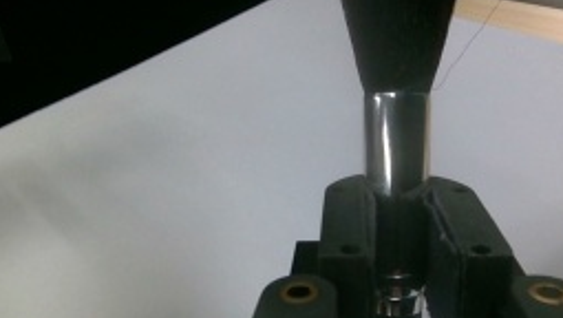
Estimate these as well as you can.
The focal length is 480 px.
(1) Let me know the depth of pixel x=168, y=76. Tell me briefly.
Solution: The depth is 0.534 m.
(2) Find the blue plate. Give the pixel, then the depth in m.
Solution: I can't answer that: there isn't a blue plate in the photo.
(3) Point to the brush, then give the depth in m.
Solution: x=396, y=67, 0.075 m
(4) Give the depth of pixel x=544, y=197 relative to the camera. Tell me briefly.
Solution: Pixel x=544, y=197 sits about 0.262 m away.
